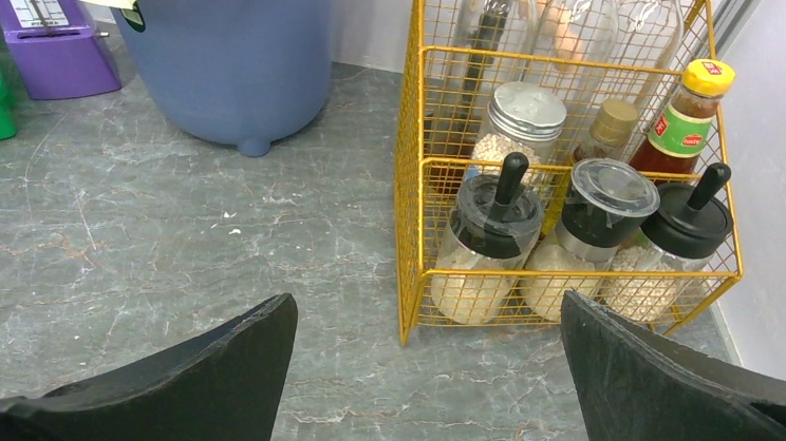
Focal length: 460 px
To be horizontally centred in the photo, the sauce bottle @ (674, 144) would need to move left.
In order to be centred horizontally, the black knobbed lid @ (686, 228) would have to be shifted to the left.
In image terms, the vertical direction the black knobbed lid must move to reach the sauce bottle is up.
